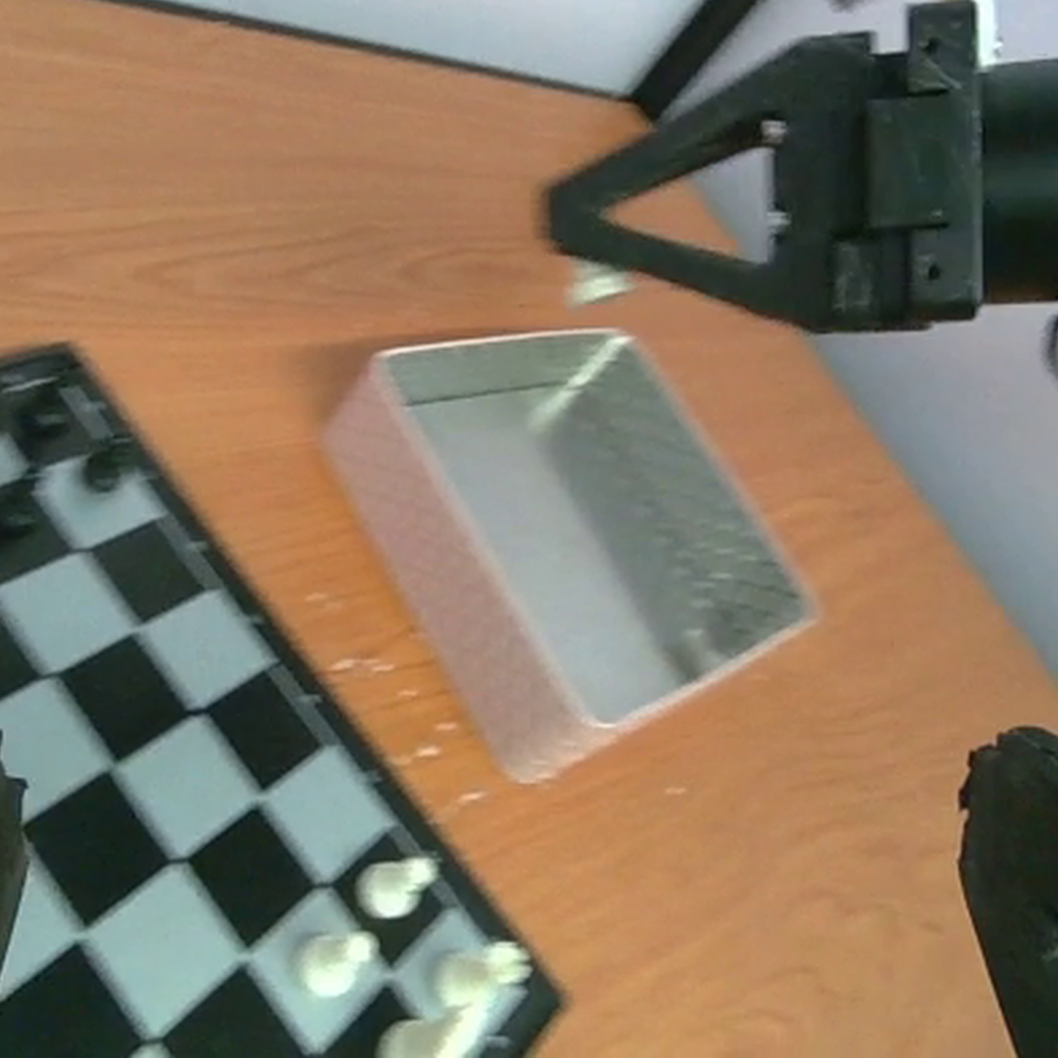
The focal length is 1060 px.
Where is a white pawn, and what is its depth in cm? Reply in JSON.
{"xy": [329, 962], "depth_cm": 28.8}
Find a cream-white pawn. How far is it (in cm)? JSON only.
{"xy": [472, 975], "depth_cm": 30.8}
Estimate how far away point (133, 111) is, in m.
0.508
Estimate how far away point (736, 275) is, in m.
0.248
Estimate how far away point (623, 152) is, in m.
0.265
